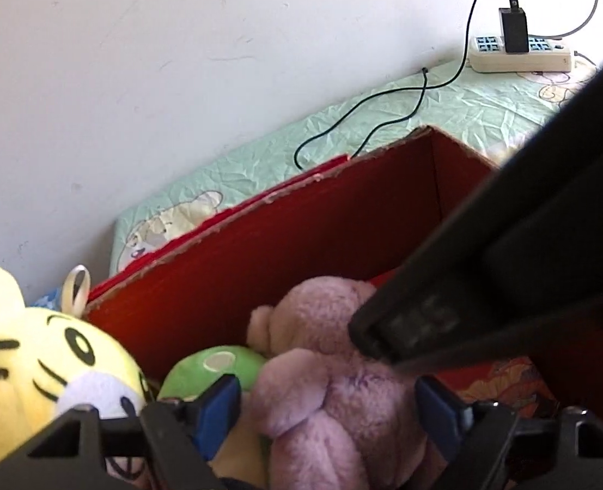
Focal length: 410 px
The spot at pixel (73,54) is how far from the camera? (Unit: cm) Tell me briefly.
Roughly 42.3cm from the viewpoint.
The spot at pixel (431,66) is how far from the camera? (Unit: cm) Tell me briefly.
Roughly 59.9cm from the viewpoint.
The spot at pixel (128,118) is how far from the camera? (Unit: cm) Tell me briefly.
Roughly 50.2cm from the viewpoint.
